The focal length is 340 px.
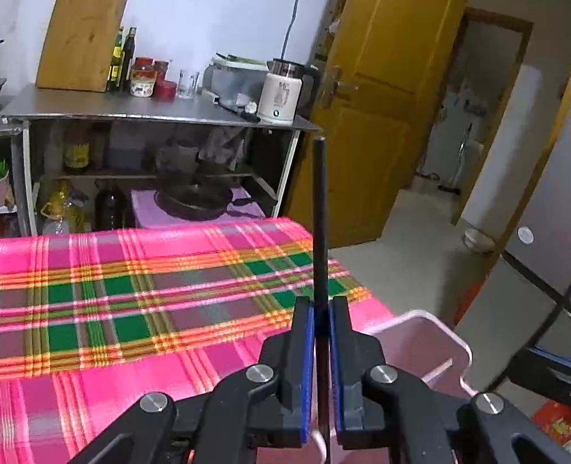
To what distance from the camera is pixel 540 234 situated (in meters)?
0.869

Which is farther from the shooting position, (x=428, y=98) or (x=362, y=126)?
(x=428, y=98)

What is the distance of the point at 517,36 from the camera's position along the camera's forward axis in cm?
219.6

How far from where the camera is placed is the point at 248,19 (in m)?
1.370

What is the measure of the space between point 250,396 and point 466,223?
323.2 cm

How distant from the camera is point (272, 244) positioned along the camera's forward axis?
574 millimetres

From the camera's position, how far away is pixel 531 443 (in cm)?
4.6

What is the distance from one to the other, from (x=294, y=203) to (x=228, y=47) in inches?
31.92

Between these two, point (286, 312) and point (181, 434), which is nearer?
point (181, 434)

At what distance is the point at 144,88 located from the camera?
1.180m

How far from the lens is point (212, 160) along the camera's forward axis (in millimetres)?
1496

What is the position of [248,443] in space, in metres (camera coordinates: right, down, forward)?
(-0.009, 0.045, 0.063)

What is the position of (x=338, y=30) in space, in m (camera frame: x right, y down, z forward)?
(0.202, -0.839, 1.238)

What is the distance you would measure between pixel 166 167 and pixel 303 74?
70.1 centimetres

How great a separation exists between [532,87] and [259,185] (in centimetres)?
237.0

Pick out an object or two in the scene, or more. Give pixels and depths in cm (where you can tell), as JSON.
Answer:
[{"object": "thin black chopstick", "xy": [320, 218]}, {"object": "pink utensil holder", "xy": [431, 332], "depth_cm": 25.6}]

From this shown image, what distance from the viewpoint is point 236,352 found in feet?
1.169

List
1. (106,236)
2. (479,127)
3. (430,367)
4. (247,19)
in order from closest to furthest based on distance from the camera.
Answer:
(430,367) < (106,236) < (247,19) < (479,127)
